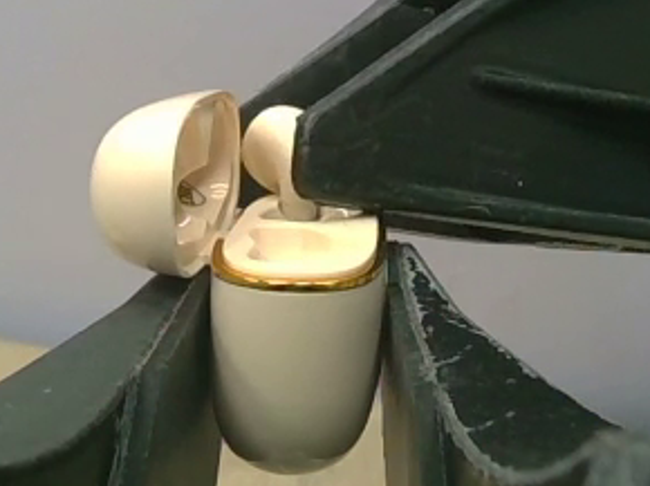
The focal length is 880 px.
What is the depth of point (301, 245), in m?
0.121
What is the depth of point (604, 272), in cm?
69.7
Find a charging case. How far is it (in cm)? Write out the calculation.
Location: (296, 285)
Endpoints: (167, 102), (362, 431)
Size in pixels = √((362 − 167)² + (431 − 102)²) = 382 px
True size ≈ 5.1 cm
Depth = focal length × true size ÷ size in pixels = 880 × 5.1 ÷ 382 = 11.7 cm
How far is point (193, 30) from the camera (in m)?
0.725
